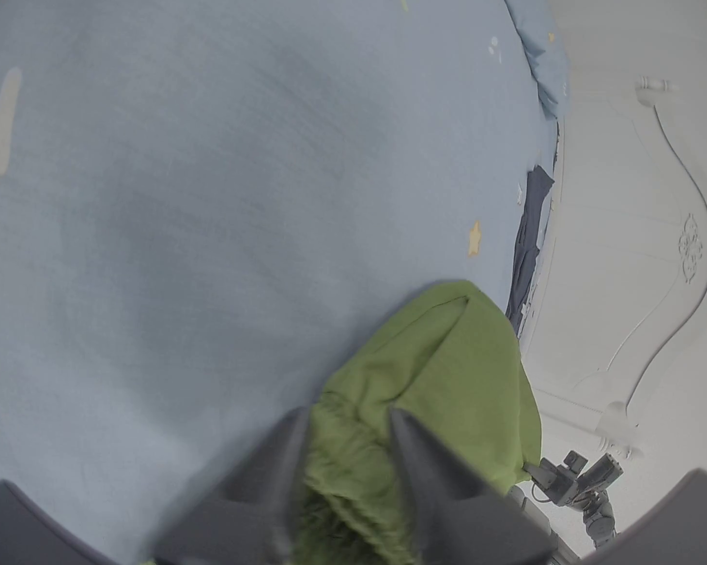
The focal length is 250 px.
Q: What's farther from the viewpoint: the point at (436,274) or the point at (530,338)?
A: point at (530,338)
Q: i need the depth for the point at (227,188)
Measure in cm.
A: 7.6
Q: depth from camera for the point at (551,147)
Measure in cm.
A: 64.0
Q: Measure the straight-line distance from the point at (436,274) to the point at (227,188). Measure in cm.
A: 16.3
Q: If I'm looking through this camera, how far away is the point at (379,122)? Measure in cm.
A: 11.7
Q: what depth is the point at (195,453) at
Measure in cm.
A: 8.5
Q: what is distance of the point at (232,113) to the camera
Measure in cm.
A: 7.0
